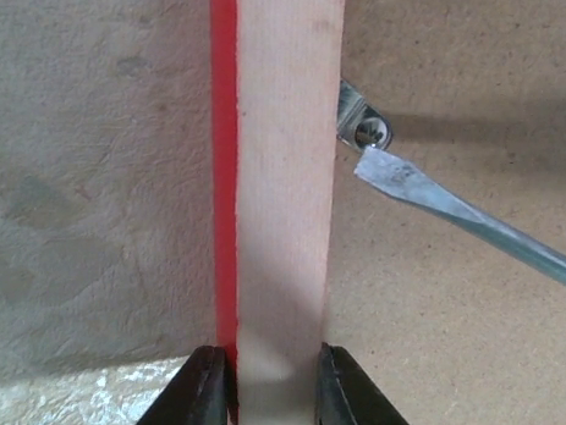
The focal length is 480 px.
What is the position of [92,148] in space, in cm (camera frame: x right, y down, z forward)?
(-3.3, -1.1, 8.1)

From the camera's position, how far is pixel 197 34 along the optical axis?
8.0 centimetres

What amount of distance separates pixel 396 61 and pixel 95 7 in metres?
0.052

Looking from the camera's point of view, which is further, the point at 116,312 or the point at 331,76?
the point at 116,312

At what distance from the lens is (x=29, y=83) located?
7.5 cm

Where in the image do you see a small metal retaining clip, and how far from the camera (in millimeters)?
(362, 123), 85 millimeters

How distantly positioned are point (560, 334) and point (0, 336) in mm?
129

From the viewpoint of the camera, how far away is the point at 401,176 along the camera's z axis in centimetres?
7.8

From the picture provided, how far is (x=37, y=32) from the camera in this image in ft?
0.238

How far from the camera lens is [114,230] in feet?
0.288

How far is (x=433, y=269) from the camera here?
104mm

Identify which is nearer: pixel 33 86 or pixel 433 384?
pixel 33 86

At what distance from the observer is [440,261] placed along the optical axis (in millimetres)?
104

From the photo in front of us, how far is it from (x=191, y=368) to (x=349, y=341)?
3.9 cm

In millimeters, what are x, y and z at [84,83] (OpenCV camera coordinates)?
(-33, -21, 77)

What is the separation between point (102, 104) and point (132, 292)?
0.121ft

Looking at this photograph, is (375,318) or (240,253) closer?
(240,253)

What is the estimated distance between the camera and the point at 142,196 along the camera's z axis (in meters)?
0.087
